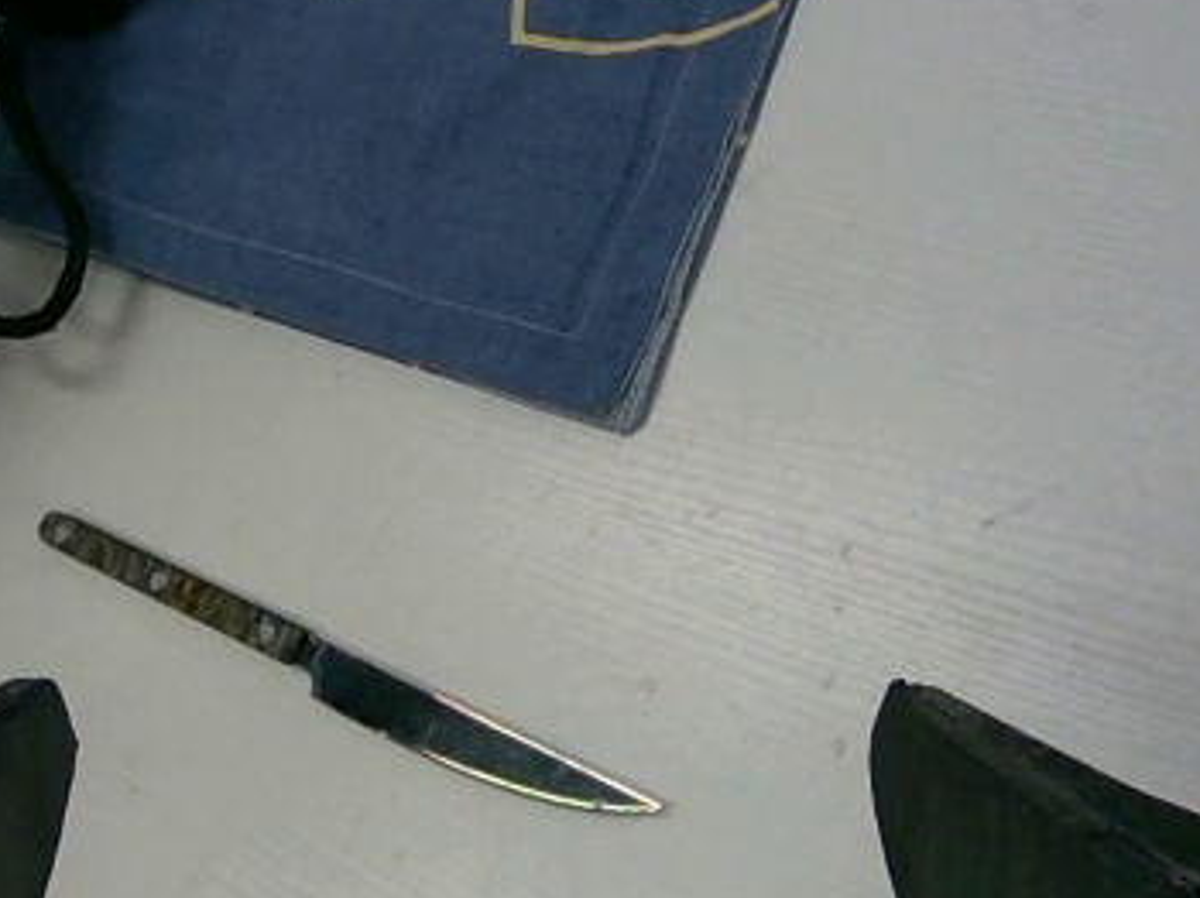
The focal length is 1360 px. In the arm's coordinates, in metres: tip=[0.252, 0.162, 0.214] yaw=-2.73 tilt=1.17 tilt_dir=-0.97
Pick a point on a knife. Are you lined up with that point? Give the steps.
Knife: pixel (423, 721)
Going straight down, the gripper lands at: (823, 813)
Gap right in the image ≈ -0.109 m
Gap up in the image ≈ 0.029 m
Image right, in the arm's axes = (cos(yaw), sin(yaw)) = (cos(-2.73), sin(-2.73)) = (-0.916, -0.400)
Image up, in the arm's axes = (-sin(yaw), cos(yaw)) = (0.400, -0.916)
Move = gap right * image right + gap up * image up = -0.109 * (-0.916, -0.400) + 0.029 * (0.400, -0.916) = (0.111, 0.017) m
Target = tip + move = (0.252, 0.162) + (0.111, 0.017) = (0.363, 0.179) m
Length of the move = sqrt(0.111^2 + 0.017^2) = 0.112 m
Lined up (within 0.02 m)? 0.112 >= 0.02, so no
